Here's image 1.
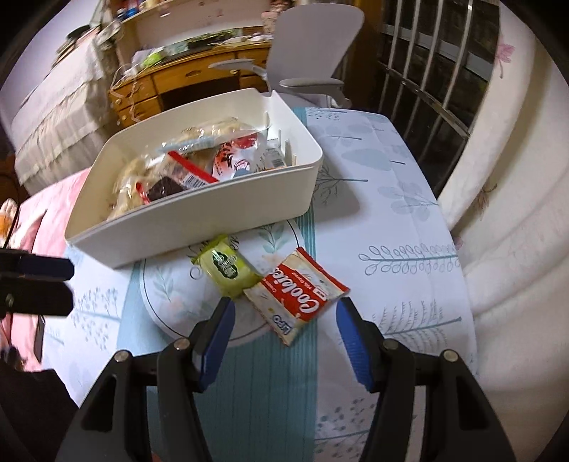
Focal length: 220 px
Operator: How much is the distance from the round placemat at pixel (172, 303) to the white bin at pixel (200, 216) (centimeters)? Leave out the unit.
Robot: 10.2
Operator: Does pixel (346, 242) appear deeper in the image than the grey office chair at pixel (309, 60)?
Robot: no
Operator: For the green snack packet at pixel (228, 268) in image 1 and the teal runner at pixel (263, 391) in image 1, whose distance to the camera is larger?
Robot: green snack packet
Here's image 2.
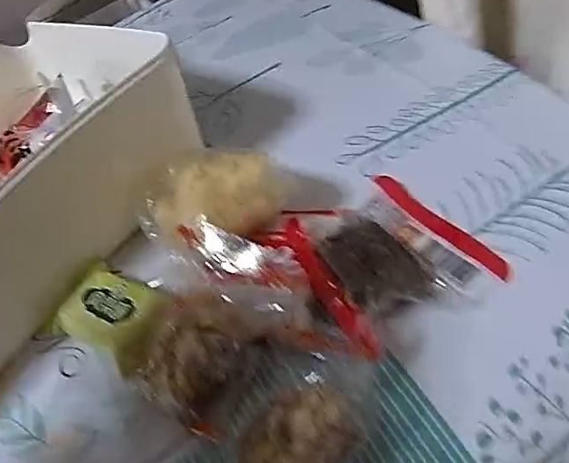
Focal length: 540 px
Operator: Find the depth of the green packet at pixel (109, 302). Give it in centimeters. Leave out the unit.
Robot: 25.8
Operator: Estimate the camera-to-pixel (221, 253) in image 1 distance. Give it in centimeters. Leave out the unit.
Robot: 22.5
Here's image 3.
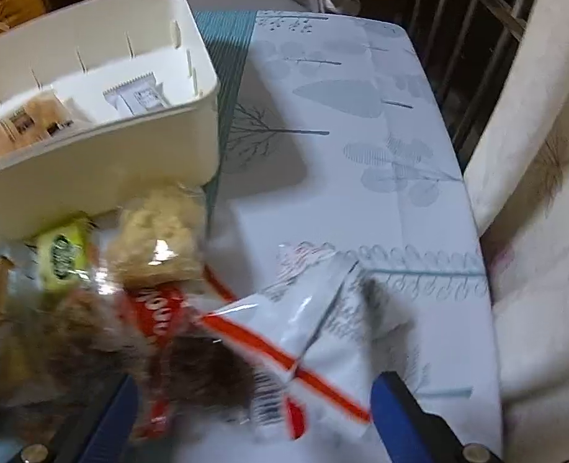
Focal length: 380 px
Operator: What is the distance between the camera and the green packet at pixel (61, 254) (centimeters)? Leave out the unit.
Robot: 23.2
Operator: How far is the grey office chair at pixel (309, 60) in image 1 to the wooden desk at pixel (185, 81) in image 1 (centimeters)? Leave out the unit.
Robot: 70.2
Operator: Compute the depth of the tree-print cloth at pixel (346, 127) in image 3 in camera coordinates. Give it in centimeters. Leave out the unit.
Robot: 33.2
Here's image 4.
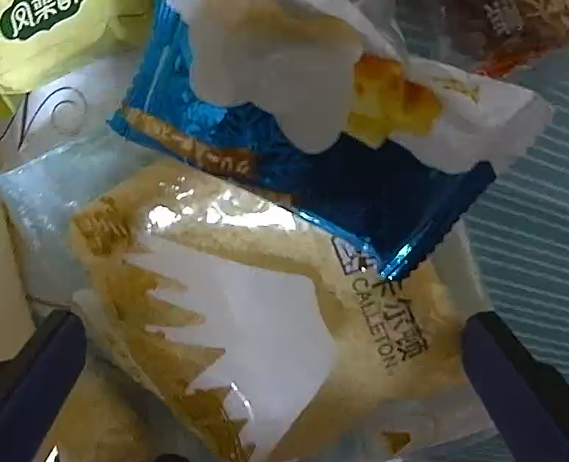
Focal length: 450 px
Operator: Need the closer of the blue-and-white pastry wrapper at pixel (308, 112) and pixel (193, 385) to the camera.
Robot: blue-and-white pastry wrapper at pixel (308, 112)
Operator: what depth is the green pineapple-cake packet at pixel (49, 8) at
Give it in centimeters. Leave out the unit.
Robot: 11.3
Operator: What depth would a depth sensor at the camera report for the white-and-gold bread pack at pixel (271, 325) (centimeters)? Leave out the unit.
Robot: 10.9
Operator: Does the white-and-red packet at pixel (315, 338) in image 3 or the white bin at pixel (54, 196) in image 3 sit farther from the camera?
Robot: white bin
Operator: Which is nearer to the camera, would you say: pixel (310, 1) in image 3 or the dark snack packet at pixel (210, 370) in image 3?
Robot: dark snack packet at pixel (210, 370) in image 3
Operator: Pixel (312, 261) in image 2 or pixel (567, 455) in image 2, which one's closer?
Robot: pixel (567, 455) in image 2
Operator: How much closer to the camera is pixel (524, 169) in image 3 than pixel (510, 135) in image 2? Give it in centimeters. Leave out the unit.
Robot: 6.1
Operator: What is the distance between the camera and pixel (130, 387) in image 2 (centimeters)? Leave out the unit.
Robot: 24.2
